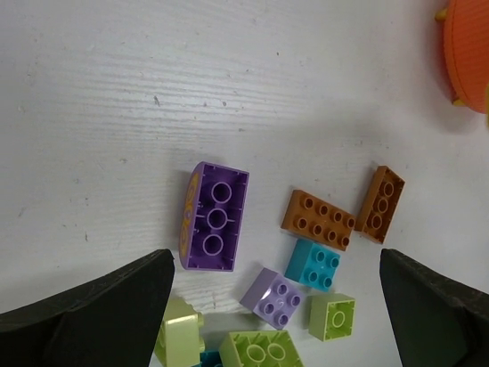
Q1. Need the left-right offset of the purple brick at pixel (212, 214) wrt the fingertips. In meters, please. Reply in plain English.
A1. Taken left-right from the claw, the purple brick at pixel (212, 214) is located 0.040 m to the left.

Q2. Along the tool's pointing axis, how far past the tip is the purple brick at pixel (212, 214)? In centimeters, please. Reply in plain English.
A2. For the fingertips to be even with the purple brick at pixel (212, 214), the arm must advance 5.7 cm.

